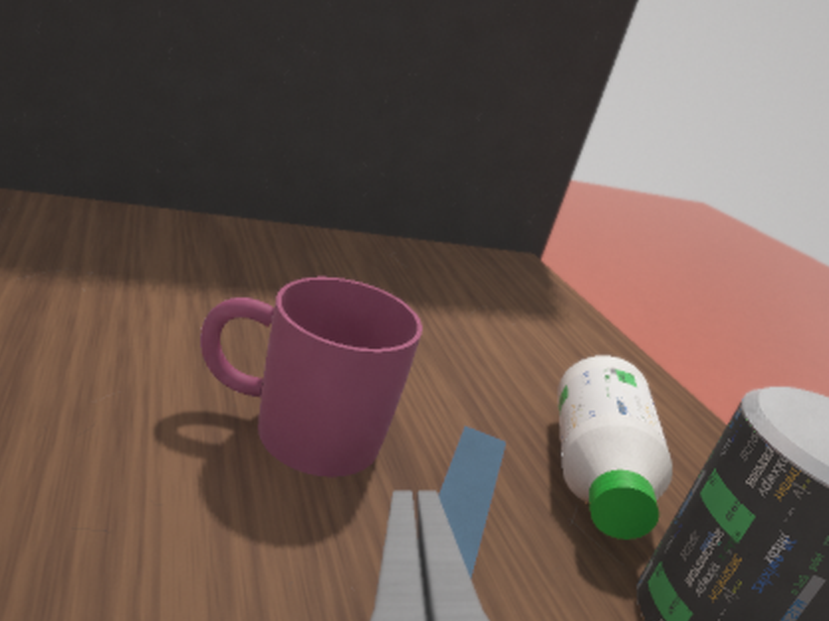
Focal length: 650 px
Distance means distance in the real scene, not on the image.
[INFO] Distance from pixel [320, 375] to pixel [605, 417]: 5.9in
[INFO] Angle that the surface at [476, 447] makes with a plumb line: 90°
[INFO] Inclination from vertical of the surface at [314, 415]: 3°
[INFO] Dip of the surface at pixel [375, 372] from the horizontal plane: 89°
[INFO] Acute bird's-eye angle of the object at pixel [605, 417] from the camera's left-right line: 80°
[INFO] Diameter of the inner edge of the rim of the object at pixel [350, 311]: 2.6in
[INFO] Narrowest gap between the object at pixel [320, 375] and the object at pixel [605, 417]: 3.6in
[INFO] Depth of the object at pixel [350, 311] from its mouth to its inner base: 2.6in
